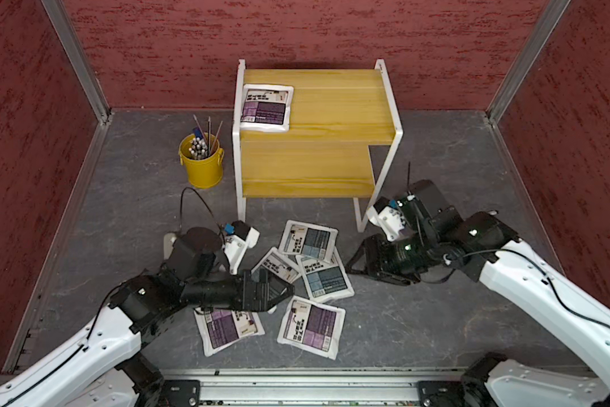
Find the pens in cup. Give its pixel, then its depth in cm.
(200, 148), 92.5 cm
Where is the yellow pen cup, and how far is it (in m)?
(206, 173), 1.027 m
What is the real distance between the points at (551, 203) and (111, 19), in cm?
119.9
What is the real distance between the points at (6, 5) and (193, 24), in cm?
39.5
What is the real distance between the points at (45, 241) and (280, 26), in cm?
77.8
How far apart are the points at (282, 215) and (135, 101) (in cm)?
59.8
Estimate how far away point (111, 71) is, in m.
1.164
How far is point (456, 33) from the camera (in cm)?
106.1
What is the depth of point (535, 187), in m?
1.091
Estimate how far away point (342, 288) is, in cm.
88.7
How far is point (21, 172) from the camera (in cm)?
88.3
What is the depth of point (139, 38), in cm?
107.7
